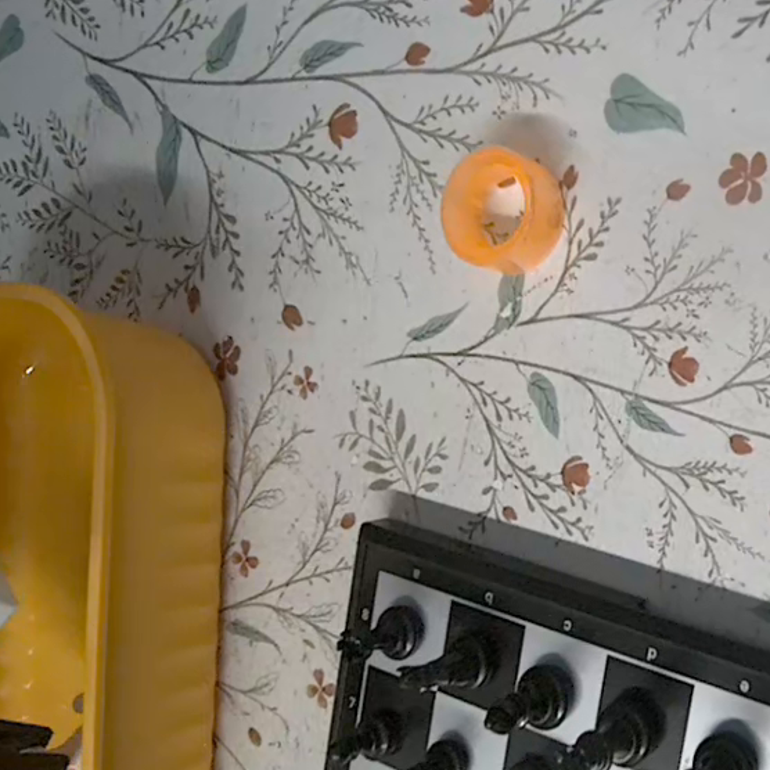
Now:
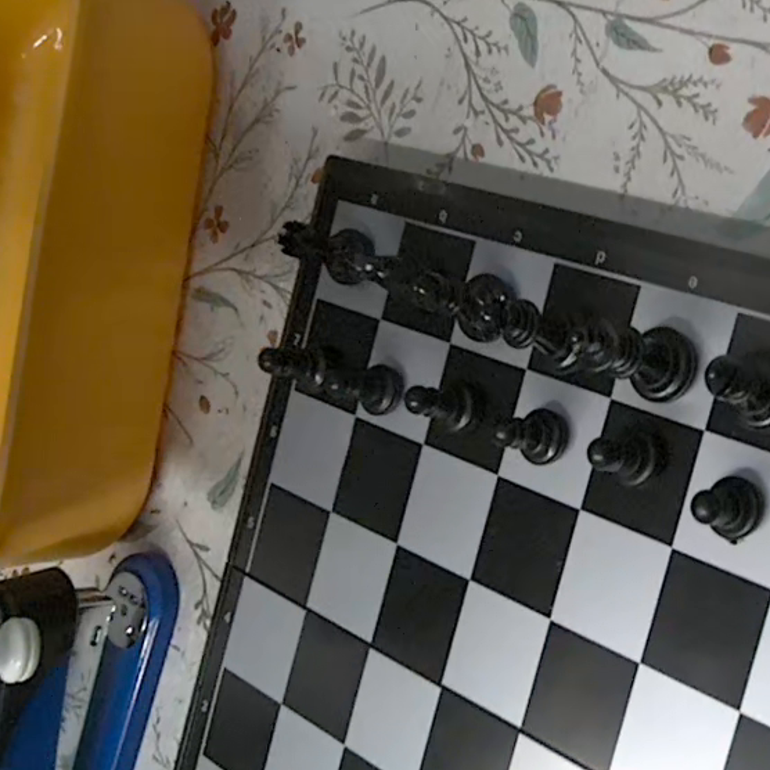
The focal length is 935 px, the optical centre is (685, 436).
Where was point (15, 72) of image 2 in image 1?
[8, 392]
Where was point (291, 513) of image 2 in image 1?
out of view
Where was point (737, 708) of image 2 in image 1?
out of view
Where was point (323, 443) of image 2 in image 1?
out of view
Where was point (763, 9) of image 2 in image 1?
out of view
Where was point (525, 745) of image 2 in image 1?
out of view
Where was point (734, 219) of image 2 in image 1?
out of view
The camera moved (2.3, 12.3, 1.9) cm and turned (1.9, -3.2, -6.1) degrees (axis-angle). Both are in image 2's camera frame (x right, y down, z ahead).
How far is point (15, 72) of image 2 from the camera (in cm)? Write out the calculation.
Same point in image 1: (8, 392)
Lens distortion: small, but non-square pixels can throw off triangulation
Depth by eye ~ 43.7 cm
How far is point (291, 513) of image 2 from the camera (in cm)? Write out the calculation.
Same point in image 1: out of view, so can't triangulate
Depth by eye ~ 32.4 cm
